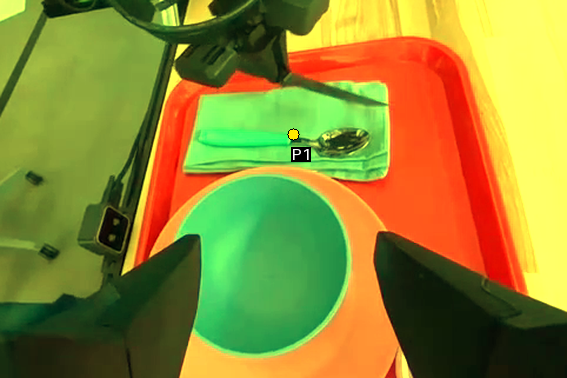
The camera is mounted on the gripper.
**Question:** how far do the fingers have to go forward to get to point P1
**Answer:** 0.335m

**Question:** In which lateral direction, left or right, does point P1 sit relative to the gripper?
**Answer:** right

